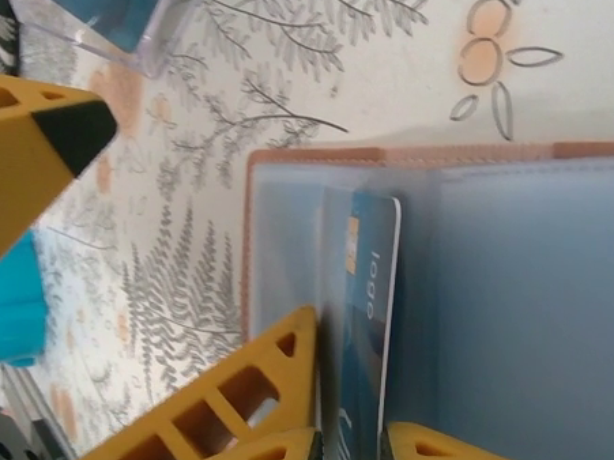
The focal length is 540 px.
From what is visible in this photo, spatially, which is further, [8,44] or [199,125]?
[8,44]

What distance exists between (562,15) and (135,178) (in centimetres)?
20.6

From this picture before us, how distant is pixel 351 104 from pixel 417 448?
85 millimetres

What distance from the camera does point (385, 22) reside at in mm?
123

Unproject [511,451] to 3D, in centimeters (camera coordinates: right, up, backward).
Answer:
(3.9, -4.2, -9.8)

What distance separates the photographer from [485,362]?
0.10m

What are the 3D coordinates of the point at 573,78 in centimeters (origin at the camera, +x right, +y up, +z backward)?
(4.5, 2.6, -8.9)

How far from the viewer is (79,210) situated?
334 millimetres

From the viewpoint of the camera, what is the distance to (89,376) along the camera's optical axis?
0.35 meters

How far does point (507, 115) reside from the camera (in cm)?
9.9

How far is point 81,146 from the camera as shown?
0.567 ft

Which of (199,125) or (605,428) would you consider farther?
(199,125)

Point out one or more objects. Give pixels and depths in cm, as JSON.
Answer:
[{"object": "card holder", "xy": [564, 340], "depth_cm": 8.9}, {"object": "teal credit card", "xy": [364, 287], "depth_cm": 10.3}]

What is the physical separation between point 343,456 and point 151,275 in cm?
16.4

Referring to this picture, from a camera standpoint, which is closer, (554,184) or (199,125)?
(554,184)

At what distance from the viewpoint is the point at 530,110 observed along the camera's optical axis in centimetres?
9.5

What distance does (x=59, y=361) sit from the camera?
1.356 ft

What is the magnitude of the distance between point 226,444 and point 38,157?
0.353 feet
